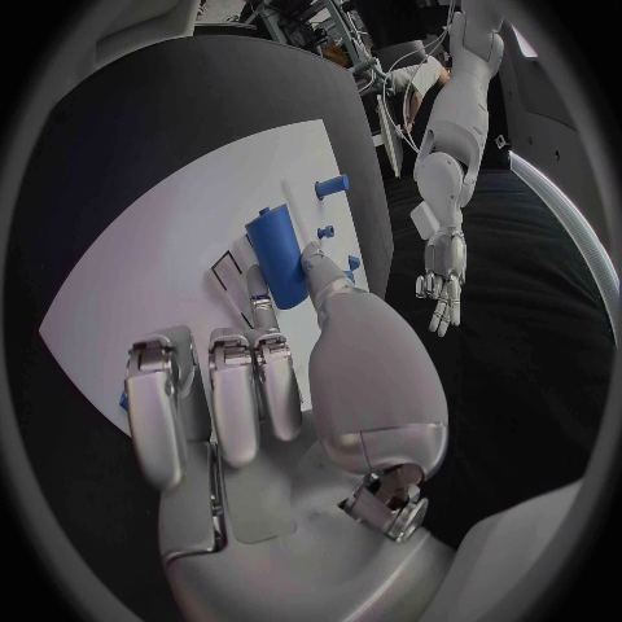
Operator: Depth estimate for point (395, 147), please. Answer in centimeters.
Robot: Roughly 118.4 cm from the viewpoint.
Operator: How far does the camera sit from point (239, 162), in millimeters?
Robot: Around 132 mm.
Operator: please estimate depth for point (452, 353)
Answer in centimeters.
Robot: Approximately 61.0 cm.
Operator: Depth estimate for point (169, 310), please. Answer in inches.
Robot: Looks like 3.9 in.
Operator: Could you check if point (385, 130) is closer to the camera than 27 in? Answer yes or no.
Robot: no
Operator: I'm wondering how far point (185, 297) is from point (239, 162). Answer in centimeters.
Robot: Looks like 10.8 cm.
